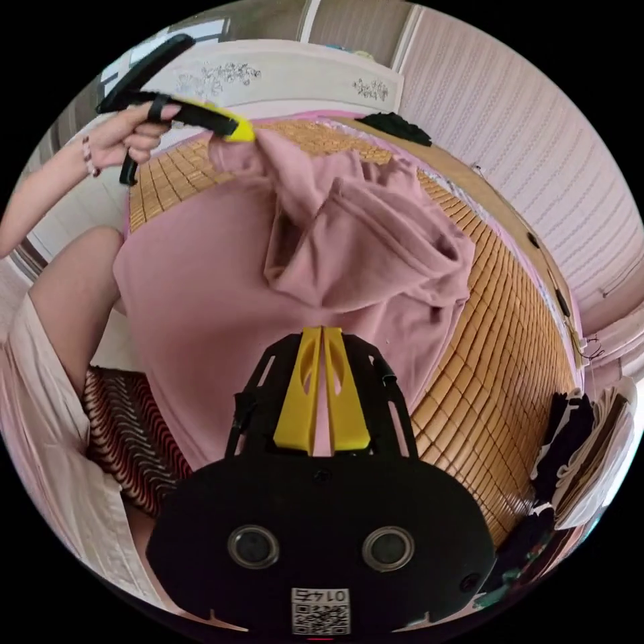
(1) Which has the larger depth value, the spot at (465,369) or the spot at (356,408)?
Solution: The spot at (465,369) is further.
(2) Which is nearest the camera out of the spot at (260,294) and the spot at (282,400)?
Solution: The nearer one is the spot at (282,400).
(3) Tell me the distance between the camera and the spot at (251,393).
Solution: It's roughly 7.4 centimetres from the lens.
